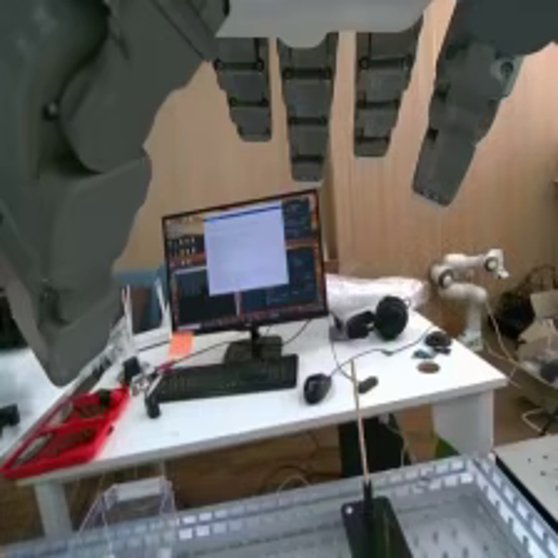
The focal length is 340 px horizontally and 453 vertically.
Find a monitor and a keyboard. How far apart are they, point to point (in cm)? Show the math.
Monitor: at (250, 265), depth ~ 115.5 cm
Keyboard: at (255, 377), depth ~ 100.6 cm
Offset in the image plane ~ 25.5 cm
Depth offset = 115.5 - 100.6 = 14.9 cm
Straight-line distance = sqrt(offset in the image plane**2 + depth offset**2) = sqrt(25.5**2 + 14.9**2) = 29.5 cm
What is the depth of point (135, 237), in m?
2.770
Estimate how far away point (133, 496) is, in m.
0.492
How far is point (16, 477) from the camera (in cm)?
76.7
